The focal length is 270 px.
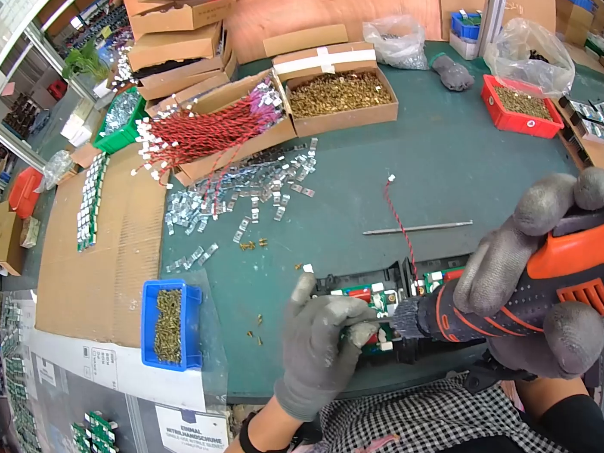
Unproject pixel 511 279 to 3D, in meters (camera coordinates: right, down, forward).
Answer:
(0.093, 0.024, 0.088)

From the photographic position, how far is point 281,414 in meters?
0.240

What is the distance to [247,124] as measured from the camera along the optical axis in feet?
1.458

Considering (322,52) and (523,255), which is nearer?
(523,255)

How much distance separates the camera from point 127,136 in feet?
1.913

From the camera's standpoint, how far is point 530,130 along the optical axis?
0.395 m

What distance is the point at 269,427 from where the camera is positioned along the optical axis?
0.770ft

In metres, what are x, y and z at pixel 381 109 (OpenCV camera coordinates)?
(0.151, -0.222, 0.454)

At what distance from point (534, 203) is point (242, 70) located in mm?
782

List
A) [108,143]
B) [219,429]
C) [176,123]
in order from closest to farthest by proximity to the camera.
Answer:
[219,429] → [176,123] → [108,143]

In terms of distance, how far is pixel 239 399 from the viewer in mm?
347

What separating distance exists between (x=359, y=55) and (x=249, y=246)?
427mm

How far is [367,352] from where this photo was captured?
12.07 inches

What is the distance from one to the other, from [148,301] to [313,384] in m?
0.330

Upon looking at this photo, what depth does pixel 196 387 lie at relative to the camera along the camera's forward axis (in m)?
0.359

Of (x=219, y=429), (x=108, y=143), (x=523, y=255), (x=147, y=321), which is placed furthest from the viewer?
(x=108, y=143)

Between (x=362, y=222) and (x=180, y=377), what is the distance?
41.1 cm

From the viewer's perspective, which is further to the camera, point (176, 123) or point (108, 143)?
point (108, 143)

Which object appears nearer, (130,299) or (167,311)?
(167,311)

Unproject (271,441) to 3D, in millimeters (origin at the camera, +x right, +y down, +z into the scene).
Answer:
(-35, 244, 228)

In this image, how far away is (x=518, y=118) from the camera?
0.386 m

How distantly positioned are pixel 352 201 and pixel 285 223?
0.117m
